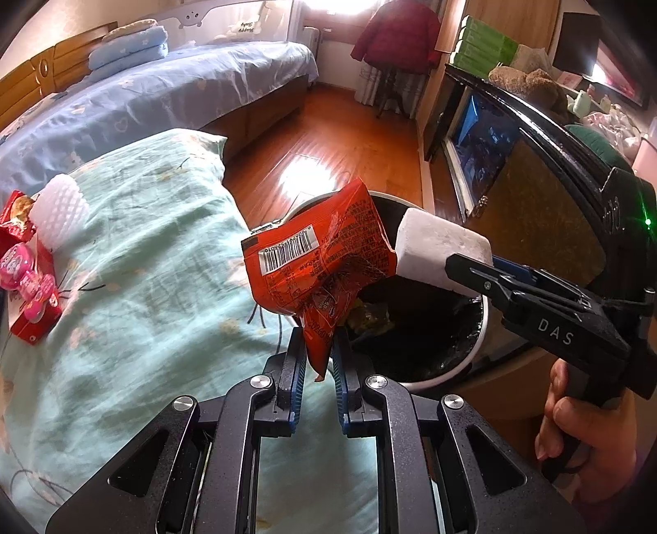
Ranking the red snack wrapper located at 318,263 and the bin located at 452,370 by distance from the camera, which comes out farther? The bin
In this picture, how far from the camera is the surface at 491,362? Approximately 31.1 cm
How much extra distance from the camera does the surface at 401,66 have compared with the surface at 353,470? Approximately 127.0 cm
The surface at 195,72 or the surface at 388,155: which one is farther away from the camera? The surface at 388,155
Tell me the distance from the camera to the surface at 279,431. Approximately 6.7 cm
